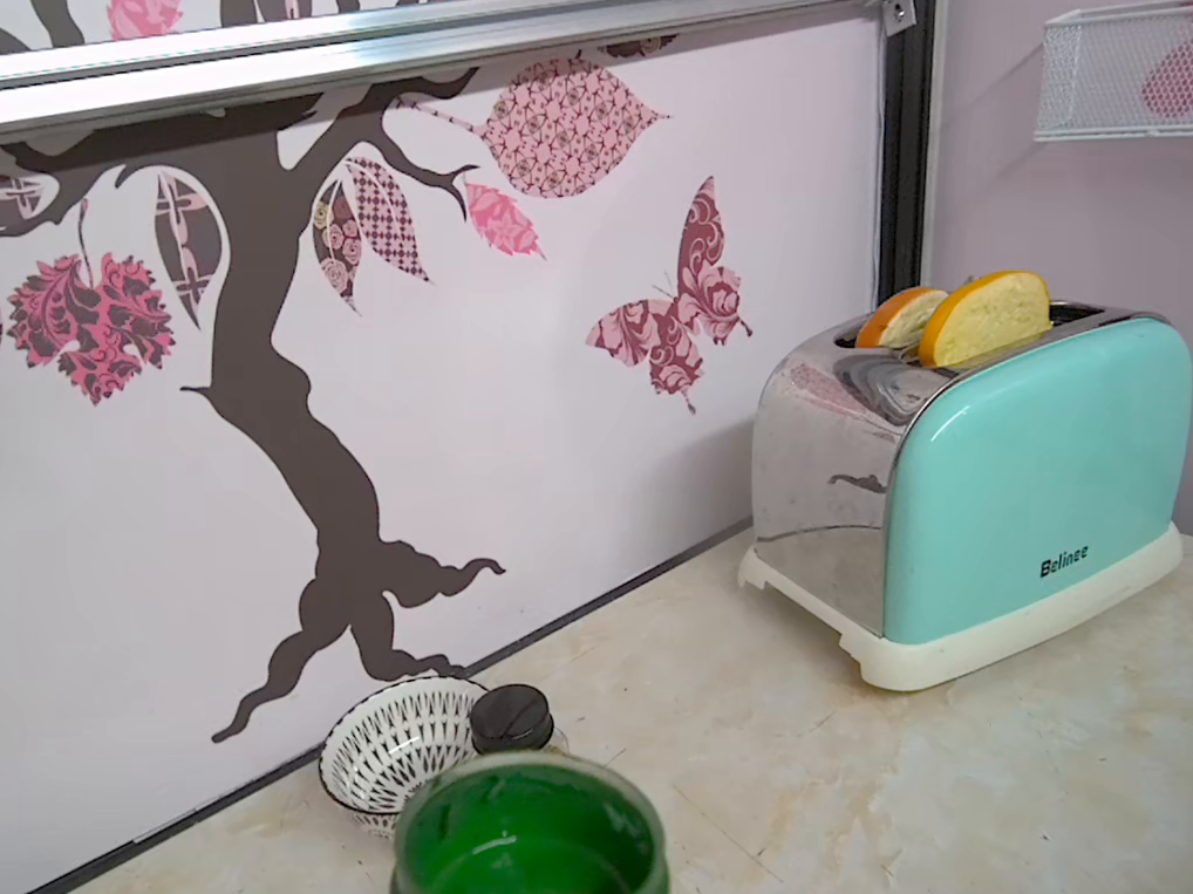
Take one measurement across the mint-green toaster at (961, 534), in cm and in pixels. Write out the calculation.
Real size: about 18.9 cm
Edge pixels: (952, 678), (974, 360)
Size in pixels = sqrt((974 - 952)^2 + (678 - 360)^2) = 319 px
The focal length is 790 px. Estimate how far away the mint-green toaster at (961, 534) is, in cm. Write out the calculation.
Depth = focal length * real size / size in pixels = 790 * 18.9 / 319 = 46.8 cm
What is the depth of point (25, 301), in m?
0.446
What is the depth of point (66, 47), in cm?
40.2
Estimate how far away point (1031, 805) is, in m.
0.436
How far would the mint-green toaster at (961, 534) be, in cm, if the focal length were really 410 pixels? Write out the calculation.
Depth = focal length * real size / size in pixels = 410 * 18.9 / 319 = 24.3 cm
